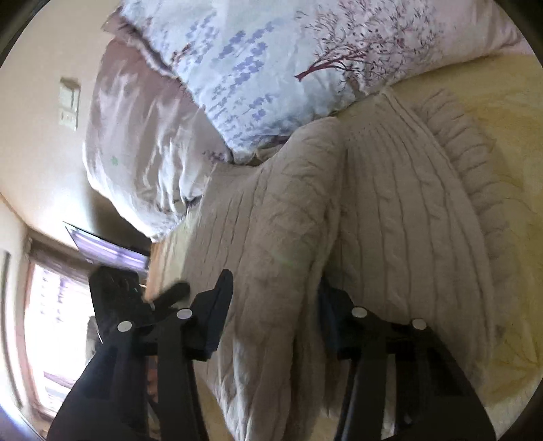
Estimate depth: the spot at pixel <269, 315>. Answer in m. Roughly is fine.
0.09 m
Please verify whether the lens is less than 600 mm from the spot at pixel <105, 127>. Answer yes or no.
Yes
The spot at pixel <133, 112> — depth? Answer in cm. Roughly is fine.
25 cm
